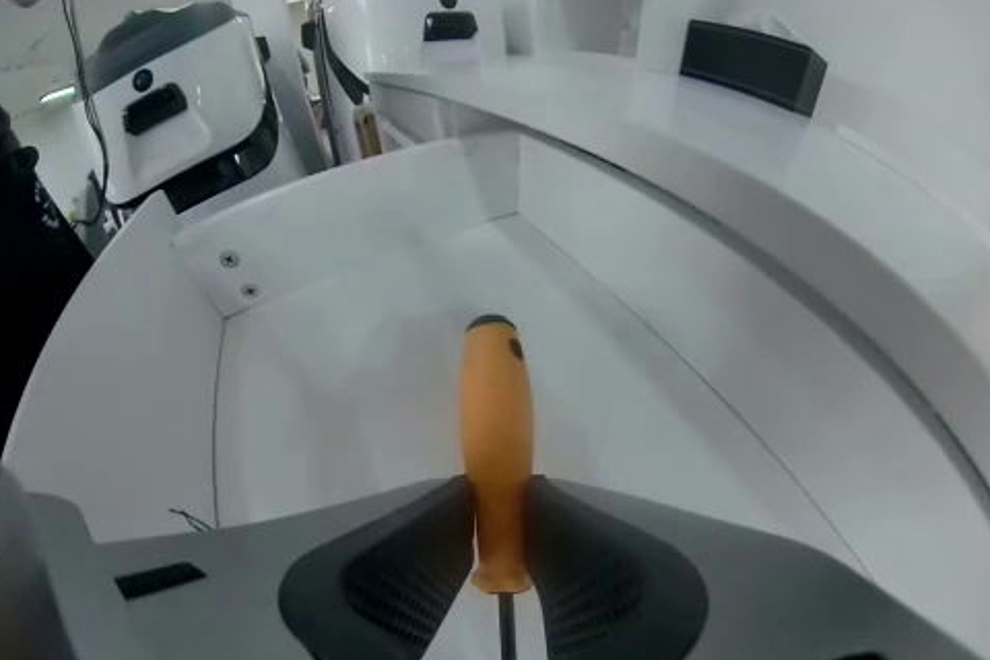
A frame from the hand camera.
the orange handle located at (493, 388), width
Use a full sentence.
To fit around the orange handle located at (493, 388), the fingers should spread 1.0 in.
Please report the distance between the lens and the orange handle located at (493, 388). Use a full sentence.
The camera sees the orange handle located at (493, 388) at a depth of 4.3 in.
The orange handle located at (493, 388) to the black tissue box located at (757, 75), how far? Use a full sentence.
The estimated distance from the black tissue box located at (757, 75) to the orange handle located at (493, 388) is 22.2 in.
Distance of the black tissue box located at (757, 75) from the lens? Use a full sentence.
The black tissue box located at (757, 75) has a depth from the camera of 12.2 in.
